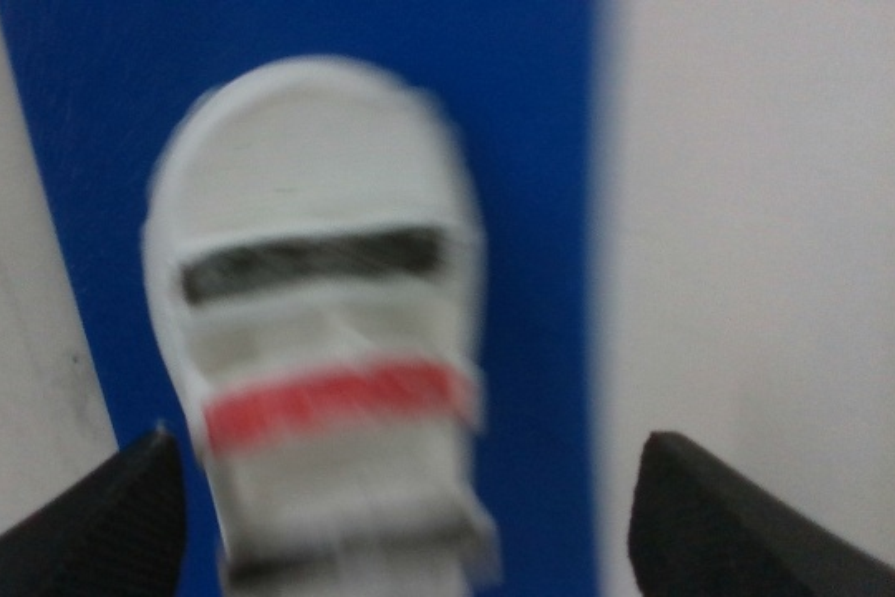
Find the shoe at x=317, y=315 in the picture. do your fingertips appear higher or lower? Lower.
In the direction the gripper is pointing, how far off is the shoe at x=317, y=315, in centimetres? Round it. Around 3 centimetres.
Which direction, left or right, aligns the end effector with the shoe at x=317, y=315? Left.
